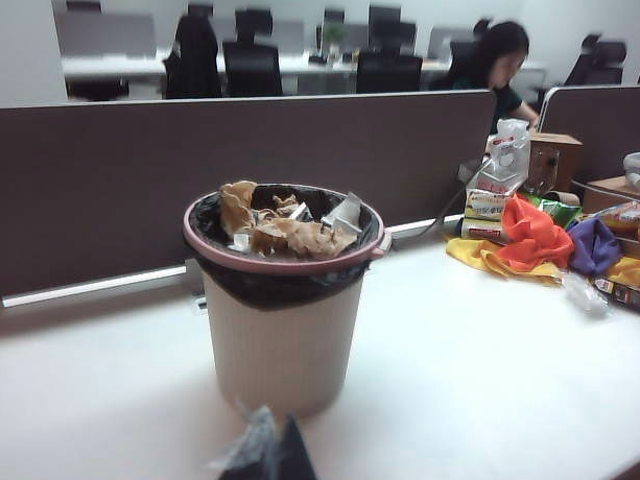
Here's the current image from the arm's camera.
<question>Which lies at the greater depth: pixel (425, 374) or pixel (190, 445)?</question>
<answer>Pixel (425, 374) is deeper.</answer>
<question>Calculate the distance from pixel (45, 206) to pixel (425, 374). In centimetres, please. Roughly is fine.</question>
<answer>Close to 67 centimeters.</answer>
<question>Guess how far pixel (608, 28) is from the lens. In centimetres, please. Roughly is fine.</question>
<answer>It's roughly 402 centimeters from the lens.</answer>
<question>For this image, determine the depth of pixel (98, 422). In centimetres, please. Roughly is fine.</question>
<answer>Depth: 62 centimeters.</answer>
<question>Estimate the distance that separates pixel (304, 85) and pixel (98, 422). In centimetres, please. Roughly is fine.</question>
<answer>It comes to 362 centimeters.</answer>
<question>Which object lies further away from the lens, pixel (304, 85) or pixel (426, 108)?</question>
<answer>Pixel (304, 85).</answer>
